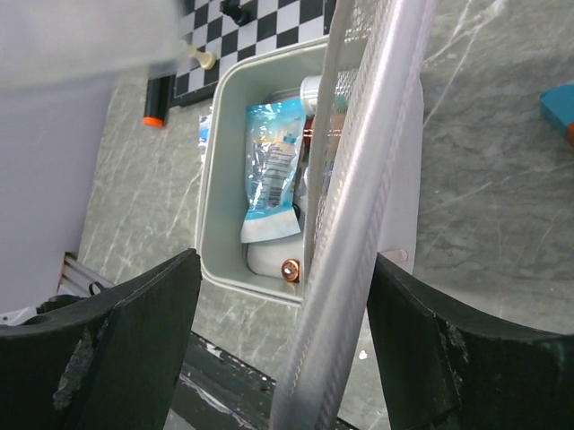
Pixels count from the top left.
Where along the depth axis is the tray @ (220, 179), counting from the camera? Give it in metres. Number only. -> 0.423
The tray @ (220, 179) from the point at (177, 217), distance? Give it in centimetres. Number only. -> 18.7
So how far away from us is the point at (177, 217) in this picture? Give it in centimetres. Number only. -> 57.2
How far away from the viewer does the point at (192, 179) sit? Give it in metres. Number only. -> 0.559
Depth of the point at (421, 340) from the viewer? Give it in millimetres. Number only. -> 79
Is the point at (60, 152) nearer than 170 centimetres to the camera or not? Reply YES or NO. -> YES
